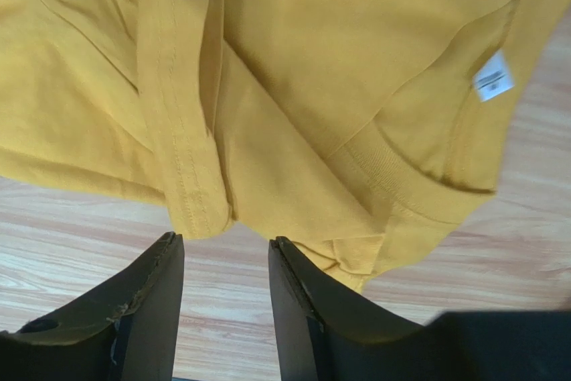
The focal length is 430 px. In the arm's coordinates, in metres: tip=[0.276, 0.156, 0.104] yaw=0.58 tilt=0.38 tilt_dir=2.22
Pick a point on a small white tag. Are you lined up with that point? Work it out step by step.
Small white tag: at (493, 76)
Going straight down, the gripper lands at: (228, 165)
Gap right in the picture ≈ 0.121 m
Gap up in the picture ≈ 0.038 m
Picture right, in the arm's axes = (cos(yaw), sin(yaw)) = (cos(0.58), sin(0.58)) = (0.836, 0.548)
Picture up, in the arm's axes = (-sin(yaw), cos(yaw)) = (-0.548, 0.836)
Move = gap right × picture right + gap up × picture up = 0.121 × (0.836, 0.548) + 0.038 × (-0.548, 0.836) = (0.080, 0.098) m
New position = tip + move = (0.276, 0.156) + (0.080, 0.098) = (0.356, 0.254) m
Distance to move = √(0.080² + 0.098²) = 0.127 m
Lined up (within 0.02 m)? 0.127 ≥ 0.02, so no
